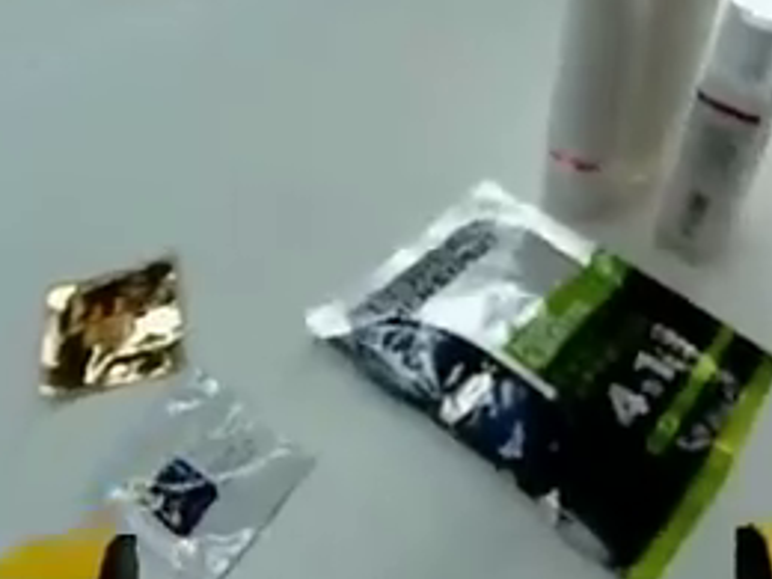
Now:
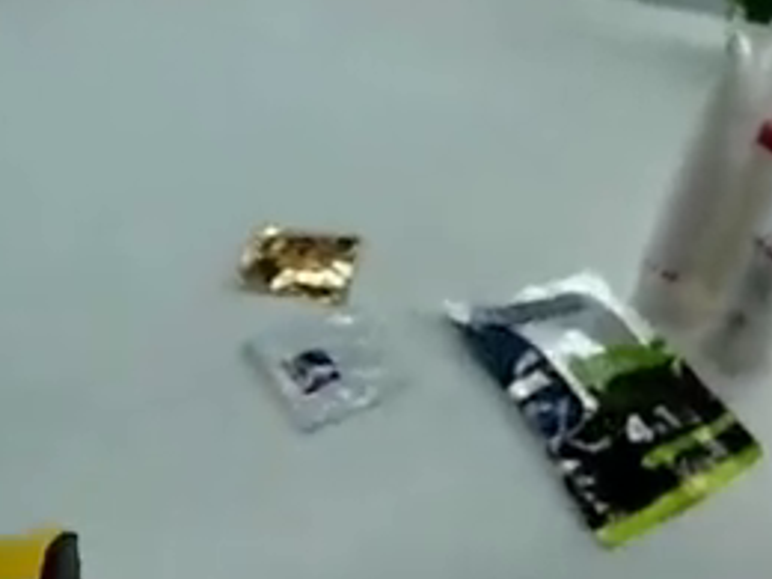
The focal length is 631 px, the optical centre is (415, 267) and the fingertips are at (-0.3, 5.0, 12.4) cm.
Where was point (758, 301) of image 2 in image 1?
[719, 170]
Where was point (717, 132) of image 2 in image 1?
out of view
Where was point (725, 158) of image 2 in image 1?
out of view
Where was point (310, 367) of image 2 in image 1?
[174, 491]
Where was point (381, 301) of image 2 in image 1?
[230, 349]
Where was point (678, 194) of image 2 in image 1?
[579, 60]
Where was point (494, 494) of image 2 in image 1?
out of view
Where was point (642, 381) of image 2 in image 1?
[605, 325]
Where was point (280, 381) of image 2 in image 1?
[147, 532]
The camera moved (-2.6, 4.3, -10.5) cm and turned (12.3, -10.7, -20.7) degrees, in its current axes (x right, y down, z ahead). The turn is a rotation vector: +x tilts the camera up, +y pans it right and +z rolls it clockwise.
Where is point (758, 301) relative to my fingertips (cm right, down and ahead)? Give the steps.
Same point in image 1: (719, 170)
Lens distortion: significant, but it mostly cancels in the depth
Without the rotation = (719, 170) rotated by (-12.3, 10.7, 20.7) degrees = (874, 452)
Shift in y = 452 - 301 = 151 px
Pixels from centre = 452 - 267 = 185 px
Depth = (focal length × move down - pixels from centre × move ahead) / shift = (631 × 4.3 - 185 × (-10.5)) / 151 = (2713.3 - (-1942.5)) / 151 = 4655.8 / 151 = 30.8 cm
Right of the camera ≈ 18.7 cm
Down from the camera ≈ 1.8 cm
Offset = (right, down, depth) - fingertips = (18.7, 1.8, 30.8) - (-0.3, 5.0, 12.4) = (19.0, -3.2, 18.4) cm
Between the fingers? no
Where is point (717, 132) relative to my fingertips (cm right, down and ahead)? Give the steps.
Same point in image 1: out of view, so can't triangulate
Estimated depth ≈ 29.5 cm
Right of the camera ≈ 15.6 cm
Down from the camera ≈ -7.0 cm
Offset = (right, down, depth) - fingertips = (15.6, -7.0, 29.5) - (-0.3, 5.0, 12.4) = (15.9, -12.0, 17.1) cm
Between the fingers? no
